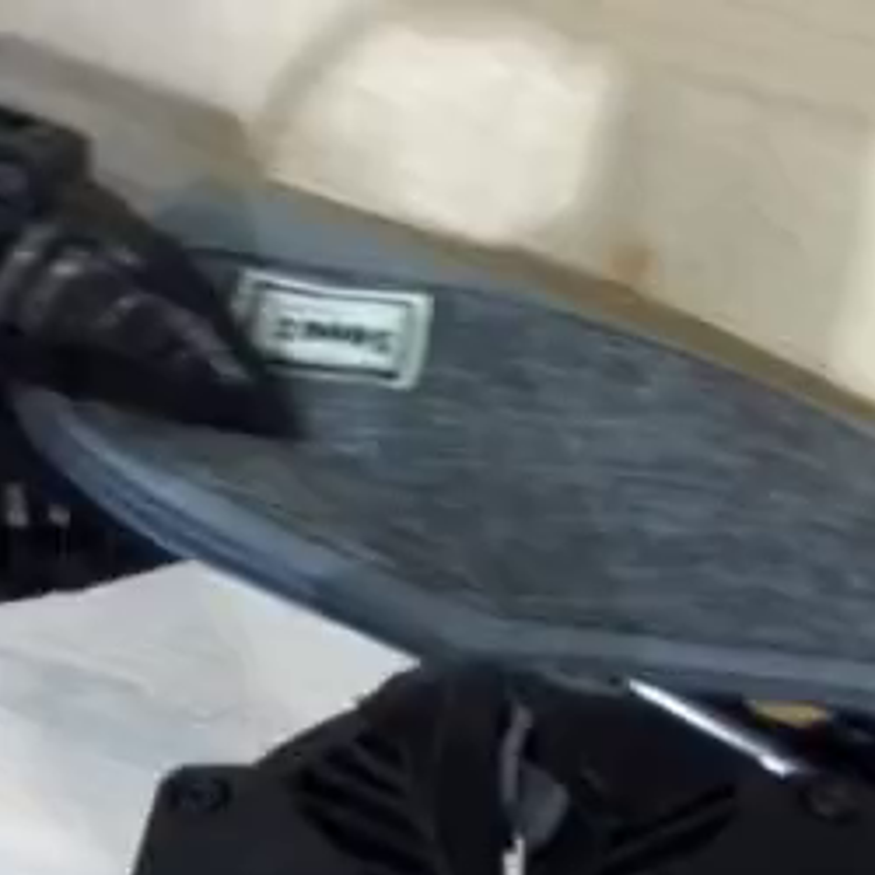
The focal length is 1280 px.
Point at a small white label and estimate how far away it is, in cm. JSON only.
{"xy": [344, 334], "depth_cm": 24.8}
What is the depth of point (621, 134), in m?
0.28
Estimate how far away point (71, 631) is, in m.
0.33
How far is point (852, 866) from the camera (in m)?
0.13
